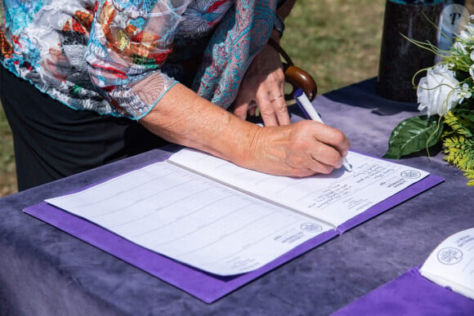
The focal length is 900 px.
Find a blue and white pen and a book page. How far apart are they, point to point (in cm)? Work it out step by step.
Blue and white pen: pixel (313, 115), depth ~ 126.2 cm
Book page: pixel (193, 219), depth ~ 107.6 cm
Gap in the image plane ~ 20.7 cm
Depth gap = 126.2 - 107.6 = 18.6 cm
Distance = sqrt(gap in the image plane**2 + depth gap**2) = sqrt(20.7**2 + 18.6**2) = 27.8 cm
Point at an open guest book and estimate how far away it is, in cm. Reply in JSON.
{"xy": [224, 214], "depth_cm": 108.8}
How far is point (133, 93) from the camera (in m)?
1.199
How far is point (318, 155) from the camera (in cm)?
115.0
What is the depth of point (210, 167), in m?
1.211
